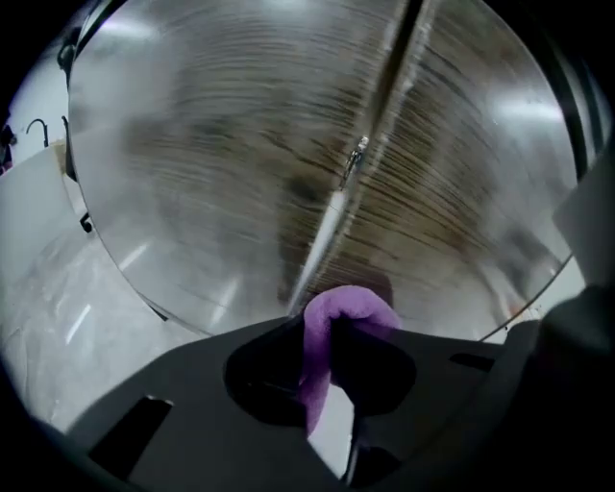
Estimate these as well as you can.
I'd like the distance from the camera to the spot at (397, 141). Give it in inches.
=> 1.8 inches
